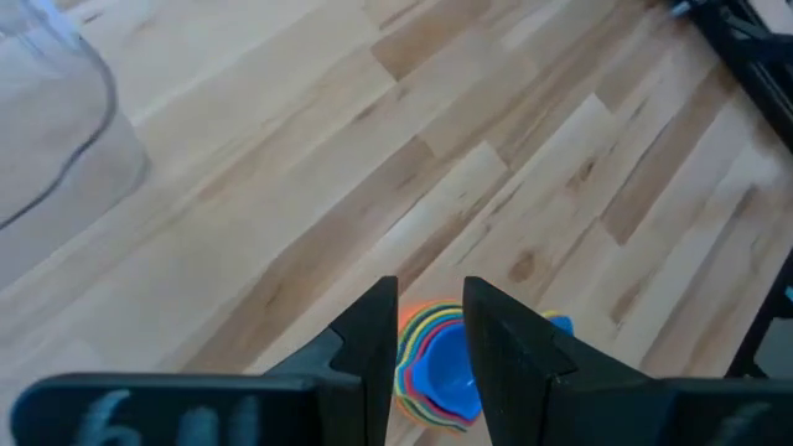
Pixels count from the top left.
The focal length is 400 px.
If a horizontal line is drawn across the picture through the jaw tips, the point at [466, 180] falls above it.
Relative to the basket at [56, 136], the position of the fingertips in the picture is lower.
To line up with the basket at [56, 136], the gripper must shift left.
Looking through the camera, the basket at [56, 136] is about 10.4 inches away.
